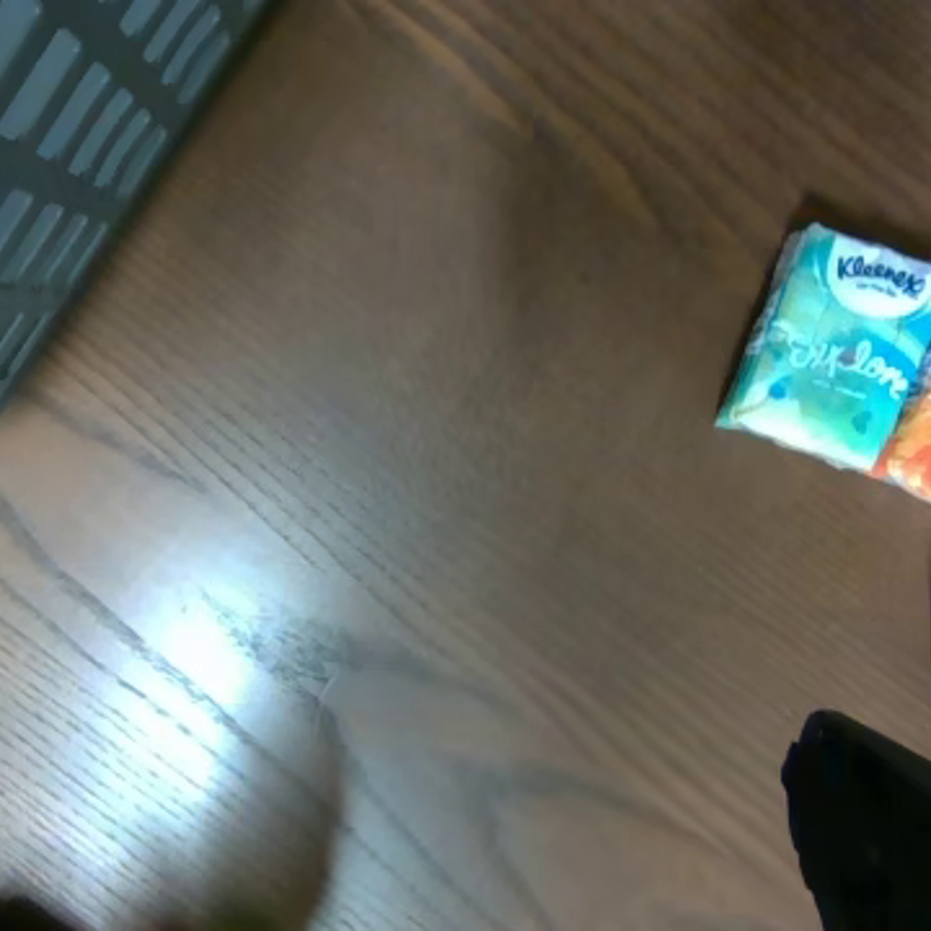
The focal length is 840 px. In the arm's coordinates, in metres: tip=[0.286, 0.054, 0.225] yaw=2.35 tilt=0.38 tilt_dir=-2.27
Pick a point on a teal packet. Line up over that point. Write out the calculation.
Teal packet: pixel (859, 298)
Going straight down, the gripper lands at: (394, 507)
Error right in the picture: about 0.157 m
Error up in the picture: about 0.078 m
Picture right, in the arm's axes = (cos(yaw), sin(yaw)) = (cos(2.35), sin(2.35)) = (-0.703, 0.711)
Picture up, in the arm's axes = (-sin(yaw), cos(yaw)) = (-0.711, -0.703)
Move = error right * picture right + error up * picture up = 0.157 * (-0.703, 0.711) + 0.078 * (-0.711, -0.703) = (-0.166, 0.057) m
Target = tip + move = (0.286, 0.054) + (-0.166, 0.057) = (0.120, 0.111) m
Length of the move = sqrt((-0.166)^2 + 0.057^2) = 0.176 m
Lined up to begin with (within 0.02 m)? 0.176 >= 0.02, so no
